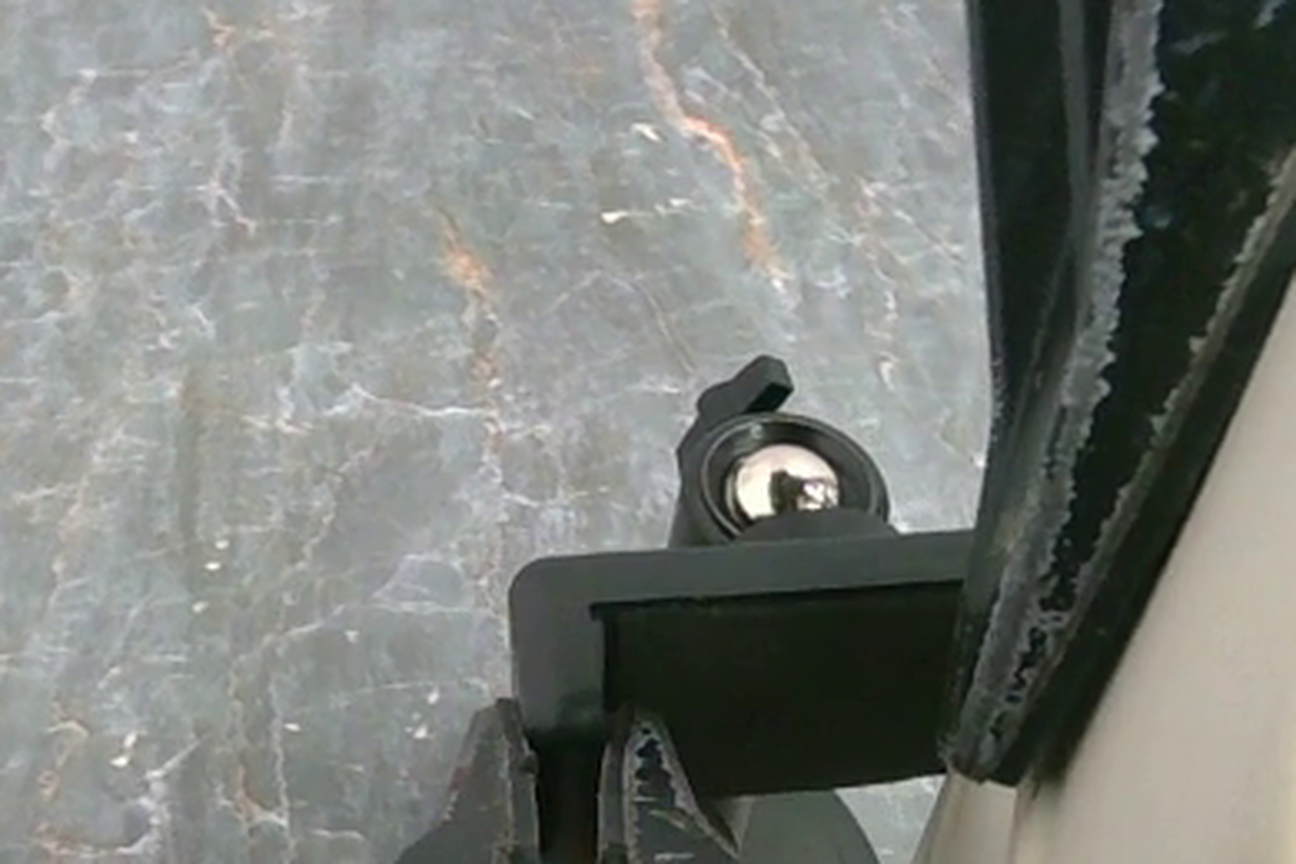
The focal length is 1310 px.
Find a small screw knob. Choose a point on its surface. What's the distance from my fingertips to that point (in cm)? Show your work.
Where the fingertips would meet: pixel (580, 742), depth ≈ 14.9 cm
Small screw knob: pixel (772, 476), depth ≈ 16.8 cm
Ahead = object depth - fingertip depth = 16.8 - 14.9 = 1.9 cm
Right of the fingertips ≈ 2.5 cm
Down from the fingertips ≈ -3.2 cm
Distance = √(ahead² + right² + down²) = √(1.9² + 2.5² + (-3.2)²) = 4.5 cm
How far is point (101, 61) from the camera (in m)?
0.471
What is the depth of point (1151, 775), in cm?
7.0
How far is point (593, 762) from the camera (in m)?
0.130
